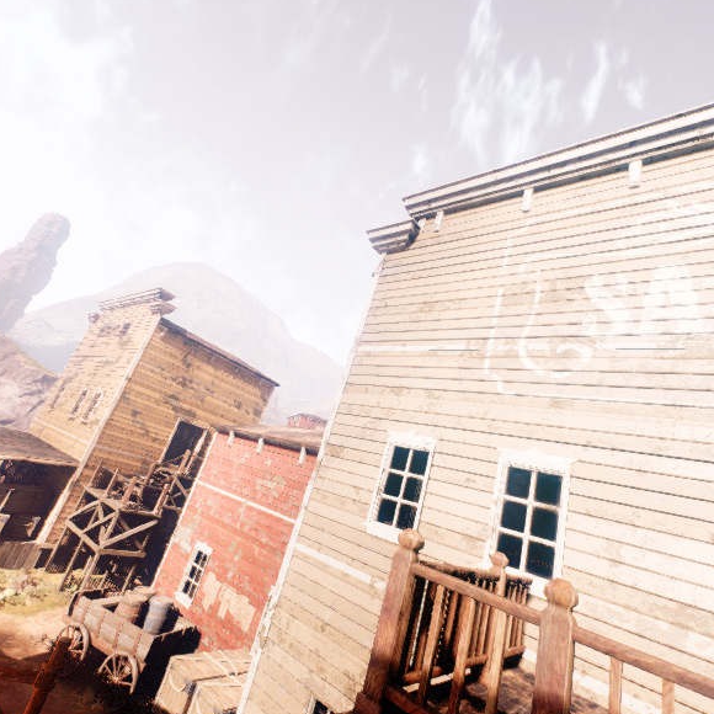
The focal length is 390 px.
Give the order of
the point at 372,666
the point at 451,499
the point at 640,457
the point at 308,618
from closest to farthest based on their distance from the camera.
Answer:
the point at 372,666 → the point at 640,457 → the point at 451,499 → the point at 308,618

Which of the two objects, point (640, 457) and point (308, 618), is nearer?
point (640, 457)

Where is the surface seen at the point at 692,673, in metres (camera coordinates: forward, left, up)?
(1.80, -1.52, -1.43)

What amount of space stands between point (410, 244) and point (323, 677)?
26.8 feet

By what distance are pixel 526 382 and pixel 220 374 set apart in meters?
18.8

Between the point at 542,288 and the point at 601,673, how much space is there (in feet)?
16.7

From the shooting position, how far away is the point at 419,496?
22.4 feet

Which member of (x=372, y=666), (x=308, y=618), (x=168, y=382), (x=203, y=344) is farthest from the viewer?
(x=203, y=344)

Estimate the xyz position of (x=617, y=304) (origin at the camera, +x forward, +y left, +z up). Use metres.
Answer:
(5.74, -3.82, 0.77)

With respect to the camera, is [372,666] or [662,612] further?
[662,612]

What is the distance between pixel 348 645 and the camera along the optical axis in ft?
19.5

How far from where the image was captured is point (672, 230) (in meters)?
5.72

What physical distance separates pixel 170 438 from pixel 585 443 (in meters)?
19.2

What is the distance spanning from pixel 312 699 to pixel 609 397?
611 centimetres

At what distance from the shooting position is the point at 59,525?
16.4 meters

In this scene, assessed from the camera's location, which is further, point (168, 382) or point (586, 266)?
point (168, 382)

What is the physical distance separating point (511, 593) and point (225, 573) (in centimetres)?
1019

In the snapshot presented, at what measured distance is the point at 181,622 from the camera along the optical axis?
11410 mm

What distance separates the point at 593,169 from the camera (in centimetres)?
684

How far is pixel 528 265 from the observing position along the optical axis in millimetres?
6933

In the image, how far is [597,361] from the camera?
18.3ft

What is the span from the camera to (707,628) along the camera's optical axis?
3.92 meters

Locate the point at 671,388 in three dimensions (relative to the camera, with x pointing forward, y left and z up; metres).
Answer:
(4.91, -3.94, -0.39)
